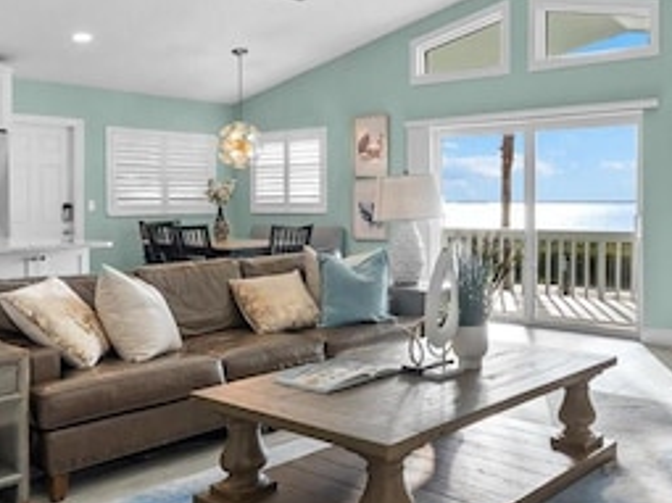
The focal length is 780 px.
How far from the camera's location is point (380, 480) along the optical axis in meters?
2.37

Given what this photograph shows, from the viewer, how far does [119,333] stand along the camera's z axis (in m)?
3.76

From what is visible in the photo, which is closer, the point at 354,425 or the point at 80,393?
the point at 354,425

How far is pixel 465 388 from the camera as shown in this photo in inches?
112

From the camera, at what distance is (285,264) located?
481 centimetres

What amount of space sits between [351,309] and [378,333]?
27cm

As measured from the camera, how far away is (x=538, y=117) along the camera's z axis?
6.49 meters

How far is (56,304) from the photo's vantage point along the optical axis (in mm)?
3665

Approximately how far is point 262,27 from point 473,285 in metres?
4.99

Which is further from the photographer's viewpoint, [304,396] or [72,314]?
[72,314]

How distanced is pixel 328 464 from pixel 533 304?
403 centimetres

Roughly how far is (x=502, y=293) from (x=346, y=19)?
9.72ft

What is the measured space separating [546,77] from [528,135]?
55 centimetres

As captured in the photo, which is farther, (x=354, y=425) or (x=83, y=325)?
(x=83, y=325)

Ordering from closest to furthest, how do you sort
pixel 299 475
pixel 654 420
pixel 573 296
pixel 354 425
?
pixel 354 425 → pixel 299 475 → pixel 654 420 → pixel 573 296

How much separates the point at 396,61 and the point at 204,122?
9.81 feet

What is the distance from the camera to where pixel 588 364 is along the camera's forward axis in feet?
10.3

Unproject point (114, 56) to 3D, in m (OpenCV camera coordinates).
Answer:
(-2.03, -1.86, 7.84)

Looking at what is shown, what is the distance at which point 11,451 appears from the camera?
328cm

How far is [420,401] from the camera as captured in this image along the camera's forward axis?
272 centimetres

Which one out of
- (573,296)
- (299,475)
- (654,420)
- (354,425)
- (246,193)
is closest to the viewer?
(354,425)

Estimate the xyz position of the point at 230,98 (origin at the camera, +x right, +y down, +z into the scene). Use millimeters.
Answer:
(-1196, -1850, 9694)

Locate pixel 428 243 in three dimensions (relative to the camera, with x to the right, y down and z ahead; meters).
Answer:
(0.92, -0.08, 7.47)
